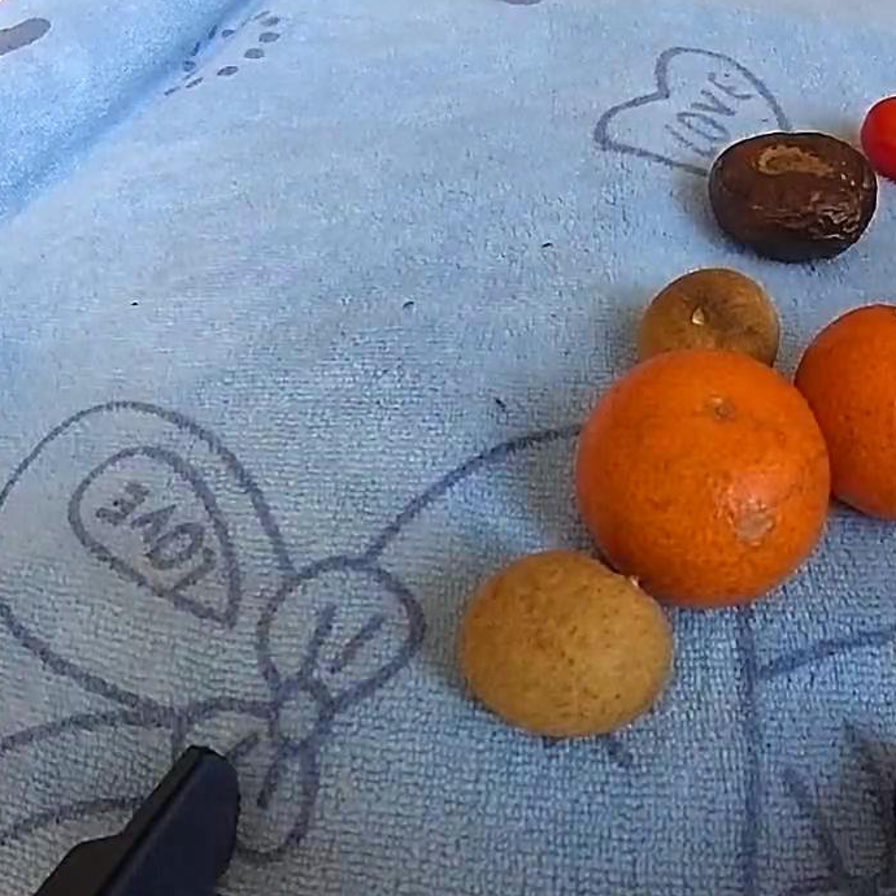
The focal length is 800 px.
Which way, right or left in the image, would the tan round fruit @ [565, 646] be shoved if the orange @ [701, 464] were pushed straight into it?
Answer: left
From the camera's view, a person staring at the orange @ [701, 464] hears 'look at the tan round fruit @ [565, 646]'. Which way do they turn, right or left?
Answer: left
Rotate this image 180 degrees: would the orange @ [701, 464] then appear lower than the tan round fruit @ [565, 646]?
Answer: yes
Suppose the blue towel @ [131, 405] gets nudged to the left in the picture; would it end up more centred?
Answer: no
